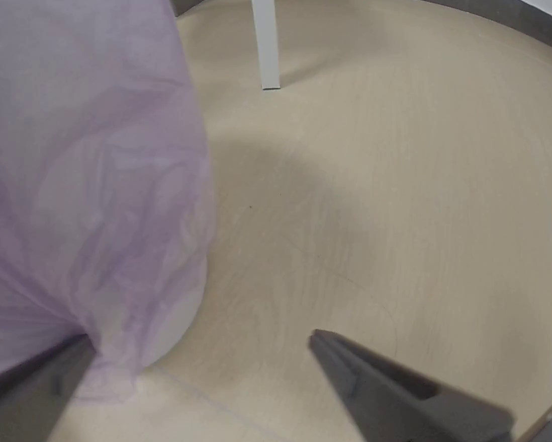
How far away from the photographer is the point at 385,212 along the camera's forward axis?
245 mm

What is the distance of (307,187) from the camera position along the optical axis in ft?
0.859

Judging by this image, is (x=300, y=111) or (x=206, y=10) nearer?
(x=300, y=111)

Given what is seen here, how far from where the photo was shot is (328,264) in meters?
0.221

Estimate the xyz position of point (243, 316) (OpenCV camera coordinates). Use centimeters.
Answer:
(-2.3, 7.5, 19.9)

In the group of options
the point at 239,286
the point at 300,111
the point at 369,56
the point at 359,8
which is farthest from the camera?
the point at 359,8

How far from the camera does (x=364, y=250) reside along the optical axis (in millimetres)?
227

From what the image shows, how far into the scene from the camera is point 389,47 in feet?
1.377

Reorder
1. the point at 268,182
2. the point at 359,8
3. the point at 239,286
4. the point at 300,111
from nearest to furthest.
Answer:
the point at 239,286 < the point at 268,182 < the point at 300,111 < the point at 359,8

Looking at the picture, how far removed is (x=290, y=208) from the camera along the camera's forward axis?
0.249 metres

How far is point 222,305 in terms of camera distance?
203 millimetres

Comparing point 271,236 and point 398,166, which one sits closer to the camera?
point 271,236

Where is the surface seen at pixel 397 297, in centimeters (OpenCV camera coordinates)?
(9.9, 6.0, 20.6)

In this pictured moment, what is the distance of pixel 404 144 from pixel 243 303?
0.245 m

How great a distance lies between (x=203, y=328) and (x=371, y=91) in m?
0.358

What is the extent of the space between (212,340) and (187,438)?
77 millimetres

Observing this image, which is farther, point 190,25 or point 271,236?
point 190,25

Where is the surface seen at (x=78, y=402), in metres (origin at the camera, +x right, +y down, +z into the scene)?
(-0.152, 0.159, 0.150)

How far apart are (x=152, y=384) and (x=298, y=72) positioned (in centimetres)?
43.1

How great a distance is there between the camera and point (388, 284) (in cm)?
21.1

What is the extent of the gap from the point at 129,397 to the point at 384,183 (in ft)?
0.975

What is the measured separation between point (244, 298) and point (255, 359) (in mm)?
48

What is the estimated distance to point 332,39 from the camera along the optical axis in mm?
437
